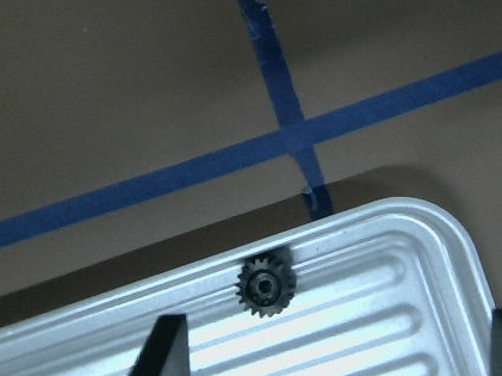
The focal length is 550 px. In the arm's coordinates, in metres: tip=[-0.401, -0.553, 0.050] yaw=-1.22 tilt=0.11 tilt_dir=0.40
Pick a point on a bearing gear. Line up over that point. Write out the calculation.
Bearing gear: at (265, 278)
Spot straight below the gripper: (328, 280)
Offset right in the picture ~ -0.023 m
Offset up in the picture ~ 0.003 m
Picture right, in the arm's axes = (cos(yaw), sin(yaw)) = (cos(-1.22), sin(-1.22)) = (0.344, -0.939)
Picture up, in the arm's axes = (-sin(yaw), cos(yaw)) = (0.939, 0.344)
Move = offset right * picture right + offset up * picture up = -0.023 * (0.344, -0.939) + 0.003 * (0.939, 0.344) = (-0.005, 0.023) m
Target = tip + move = (-0.401, -0.553) + (-0.005, 0.023) = (-0.406, -0.530) m
Distance to move = sqrt((-0.005)**2 + 0.023**2) = 0.024 m
Lined up before moving (within 0.02 m)? 0.024 >= 0.02, so no
